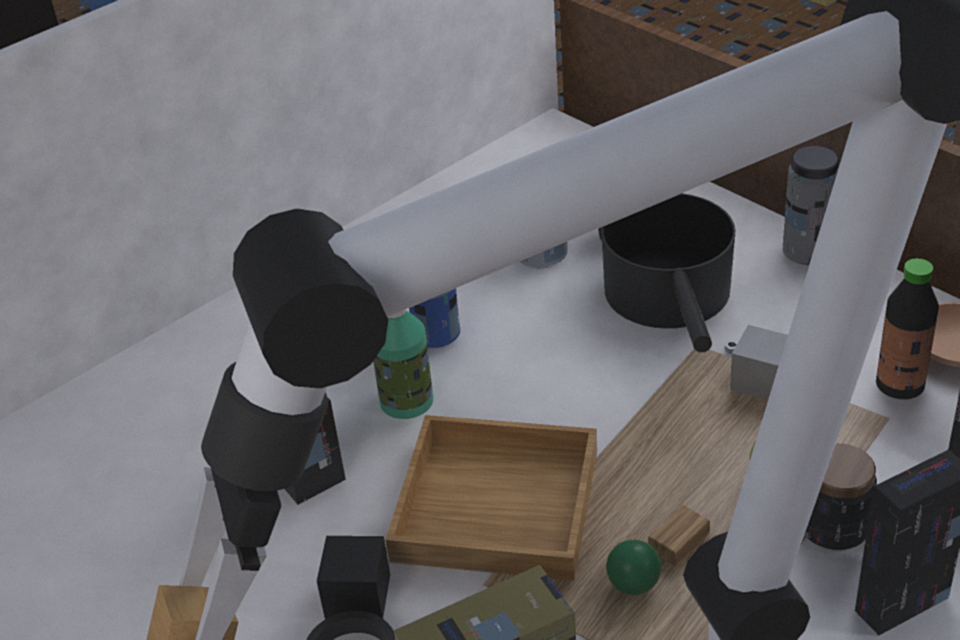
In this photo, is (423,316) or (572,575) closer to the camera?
(572,575)

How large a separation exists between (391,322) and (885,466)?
1.904ft

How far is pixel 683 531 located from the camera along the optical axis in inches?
58.19

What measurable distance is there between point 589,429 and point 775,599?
17.40 inches

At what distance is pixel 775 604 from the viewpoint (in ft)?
3.872

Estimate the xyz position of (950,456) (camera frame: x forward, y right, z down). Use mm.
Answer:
(1317, 444, 129)

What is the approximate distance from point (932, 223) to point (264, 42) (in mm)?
888

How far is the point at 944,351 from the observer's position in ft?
5.567

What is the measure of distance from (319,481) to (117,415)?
1.007 ft

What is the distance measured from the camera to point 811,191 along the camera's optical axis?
1774mm

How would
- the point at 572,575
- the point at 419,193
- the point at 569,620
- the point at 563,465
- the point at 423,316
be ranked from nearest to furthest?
the point at 569,620 < the point at 572,575 < the point at 563,465 < the point at 423,316 < the point at 419,193

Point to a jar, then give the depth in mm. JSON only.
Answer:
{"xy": [807, 200], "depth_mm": 1784}

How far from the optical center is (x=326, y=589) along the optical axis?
1.420m

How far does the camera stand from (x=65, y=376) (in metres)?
1.771

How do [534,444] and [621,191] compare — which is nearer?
[621,191]

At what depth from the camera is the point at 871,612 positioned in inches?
54.39

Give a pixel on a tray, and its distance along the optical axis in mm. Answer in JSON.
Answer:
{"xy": [494, 497], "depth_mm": 1562}

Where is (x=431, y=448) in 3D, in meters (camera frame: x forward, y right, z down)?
(1.630, -0.057, 0.150)

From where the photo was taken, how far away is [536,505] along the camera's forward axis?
154.8 cm
